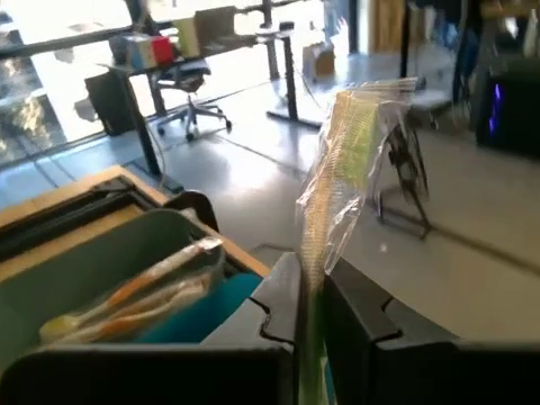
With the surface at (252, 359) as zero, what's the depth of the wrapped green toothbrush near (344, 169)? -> 7.6 cm
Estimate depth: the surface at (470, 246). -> 163.7 cm
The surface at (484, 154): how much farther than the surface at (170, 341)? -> 204.9 cm
